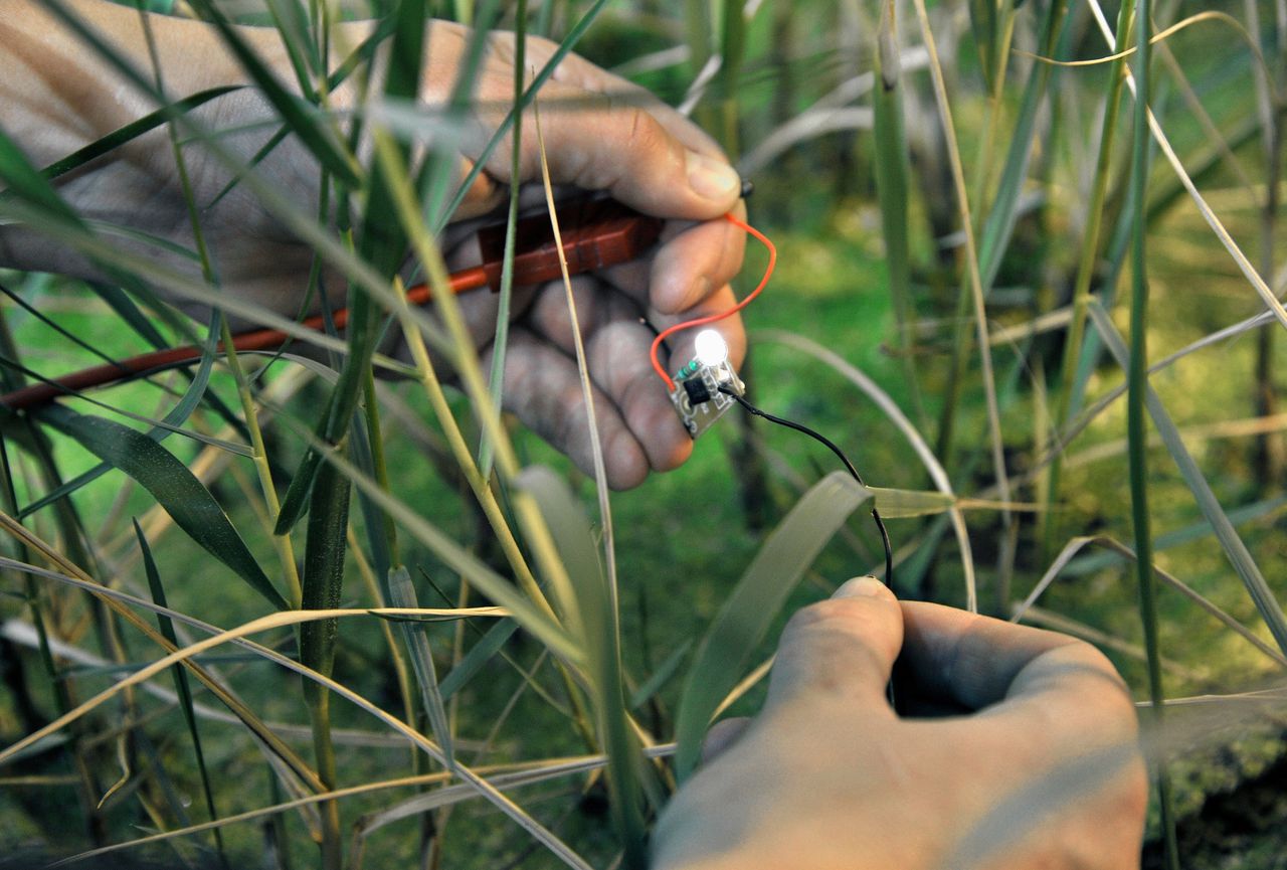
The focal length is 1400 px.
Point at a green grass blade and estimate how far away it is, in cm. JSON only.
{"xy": [757, 605], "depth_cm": 26.0}
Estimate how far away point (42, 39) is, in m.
0.385
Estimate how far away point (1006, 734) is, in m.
0.255
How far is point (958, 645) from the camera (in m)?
0.291
